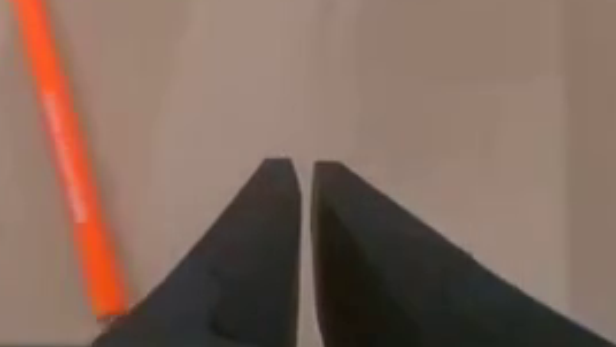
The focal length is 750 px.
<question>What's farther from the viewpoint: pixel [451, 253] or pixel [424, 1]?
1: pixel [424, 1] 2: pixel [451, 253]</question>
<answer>1</answer>
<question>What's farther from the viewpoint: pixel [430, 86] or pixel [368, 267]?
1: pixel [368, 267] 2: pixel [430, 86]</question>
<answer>2</answer>
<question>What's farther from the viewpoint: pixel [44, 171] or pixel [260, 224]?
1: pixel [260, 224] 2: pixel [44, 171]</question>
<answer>2</answer>
